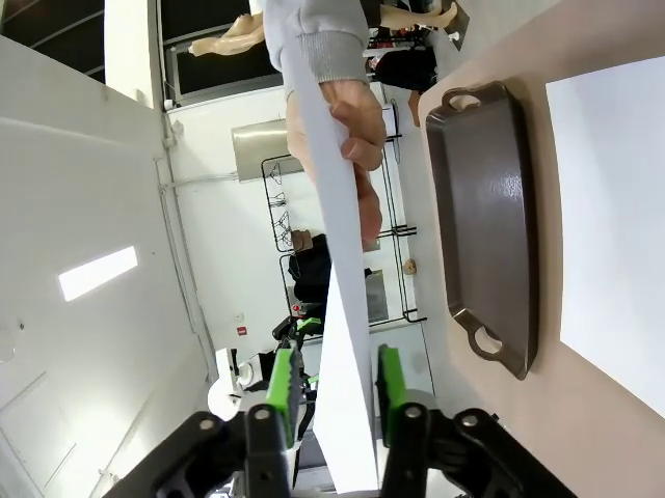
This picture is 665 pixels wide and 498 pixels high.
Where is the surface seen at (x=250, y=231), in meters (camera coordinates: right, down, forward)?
(-0.973, -0.333, 4.266)

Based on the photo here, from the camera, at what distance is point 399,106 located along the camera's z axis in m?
3.722

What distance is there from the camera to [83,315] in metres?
2.124

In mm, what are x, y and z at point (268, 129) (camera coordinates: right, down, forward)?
(-753, -1494, 4042)

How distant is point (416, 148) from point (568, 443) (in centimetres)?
342.8

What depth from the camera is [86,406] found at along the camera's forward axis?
1.898 metres

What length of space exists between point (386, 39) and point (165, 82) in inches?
113.29

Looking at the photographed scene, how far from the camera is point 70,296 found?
2.014m

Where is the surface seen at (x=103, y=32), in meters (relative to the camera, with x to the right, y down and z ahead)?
(-2.879, -2.838, 3.396)

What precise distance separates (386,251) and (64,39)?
5113 millimetres

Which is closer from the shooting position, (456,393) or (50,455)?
(50,455)

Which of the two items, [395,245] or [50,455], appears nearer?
[50,455]

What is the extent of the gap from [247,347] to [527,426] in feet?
14.513

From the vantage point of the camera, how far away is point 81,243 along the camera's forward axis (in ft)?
7.361

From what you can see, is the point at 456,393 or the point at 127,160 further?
the point at 456,393

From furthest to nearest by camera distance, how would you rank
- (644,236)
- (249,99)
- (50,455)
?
(249,99) > (50,455) > (644,236)

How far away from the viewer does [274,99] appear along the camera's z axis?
13.088 ft

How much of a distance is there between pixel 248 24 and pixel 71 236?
179.4 cm

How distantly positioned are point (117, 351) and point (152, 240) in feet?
4.393

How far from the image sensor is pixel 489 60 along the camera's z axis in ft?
1.354

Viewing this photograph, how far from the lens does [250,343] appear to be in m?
4.594

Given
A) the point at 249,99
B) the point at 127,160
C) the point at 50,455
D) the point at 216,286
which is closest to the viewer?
the point at 50,455

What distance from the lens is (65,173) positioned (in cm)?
210.0
